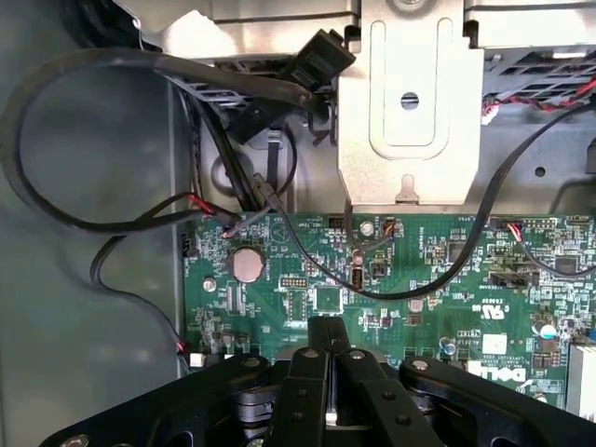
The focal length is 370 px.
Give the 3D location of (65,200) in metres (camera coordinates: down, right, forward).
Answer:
(-0.010, -0.088, 0.138)

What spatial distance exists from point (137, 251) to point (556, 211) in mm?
236

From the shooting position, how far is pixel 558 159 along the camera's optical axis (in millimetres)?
213

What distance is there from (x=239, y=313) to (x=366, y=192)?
132 millimetres

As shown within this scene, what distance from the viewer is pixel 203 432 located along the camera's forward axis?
3.51 inches

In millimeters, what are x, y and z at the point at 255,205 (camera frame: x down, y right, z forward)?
(-14, -26, 227)

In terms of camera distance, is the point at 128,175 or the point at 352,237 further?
the point at 352,237

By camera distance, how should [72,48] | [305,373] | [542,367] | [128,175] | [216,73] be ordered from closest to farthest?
[305,373], [216,73], [72,48], [128,175], [542,367]

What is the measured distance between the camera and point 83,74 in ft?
0.490

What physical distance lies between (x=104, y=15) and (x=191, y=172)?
99 mm

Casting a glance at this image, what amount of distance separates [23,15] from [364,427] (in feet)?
0.541

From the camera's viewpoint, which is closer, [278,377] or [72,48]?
[278,377]

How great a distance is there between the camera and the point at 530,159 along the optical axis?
0.214 meters

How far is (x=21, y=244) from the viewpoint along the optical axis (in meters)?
0.117

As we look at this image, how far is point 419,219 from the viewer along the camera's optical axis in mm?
211

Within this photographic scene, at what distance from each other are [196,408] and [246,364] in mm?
20

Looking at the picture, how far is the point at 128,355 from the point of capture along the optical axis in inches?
6.78

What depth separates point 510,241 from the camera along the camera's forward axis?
207 mm

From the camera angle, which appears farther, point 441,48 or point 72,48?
point 72,48

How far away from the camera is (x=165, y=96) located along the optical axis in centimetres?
20.9

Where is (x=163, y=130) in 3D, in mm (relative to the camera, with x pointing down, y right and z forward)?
(-55, -76, 207)

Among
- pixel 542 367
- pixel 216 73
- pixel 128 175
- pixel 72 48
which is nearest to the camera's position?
pixel 216 73

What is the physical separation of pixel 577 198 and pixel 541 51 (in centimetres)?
12.6
